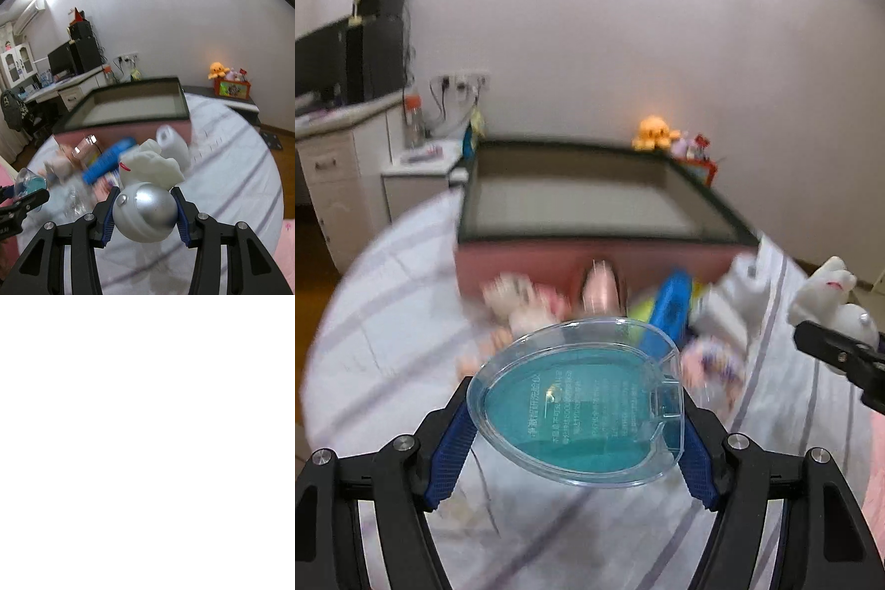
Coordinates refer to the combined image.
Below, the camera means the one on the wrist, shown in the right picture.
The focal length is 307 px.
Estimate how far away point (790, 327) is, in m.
0.257
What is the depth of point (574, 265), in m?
0.239
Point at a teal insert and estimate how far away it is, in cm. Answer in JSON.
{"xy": [580, 402], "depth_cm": 10.0}
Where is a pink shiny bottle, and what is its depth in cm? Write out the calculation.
Pixel: (600, 288)
Edges: (583, 288), (617, 288)
Size in pixels = 617 − 583 = 34 px
Actual size ≈ 2.5 cm
Distance = focal length × actual size ÷ size in pixels = 307 × 2.5 ÷ 34 = 22.6 cm
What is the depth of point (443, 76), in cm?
103.6
